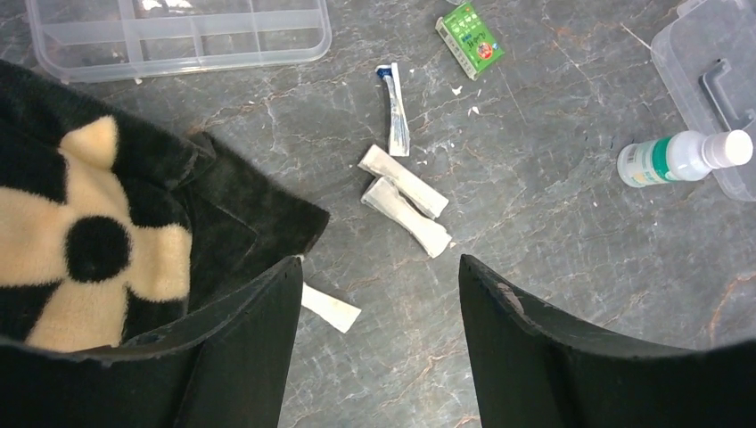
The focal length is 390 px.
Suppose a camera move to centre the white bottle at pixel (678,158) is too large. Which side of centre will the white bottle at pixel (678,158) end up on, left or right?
left

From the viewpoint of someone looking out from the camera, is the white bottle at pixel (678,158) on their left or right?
right

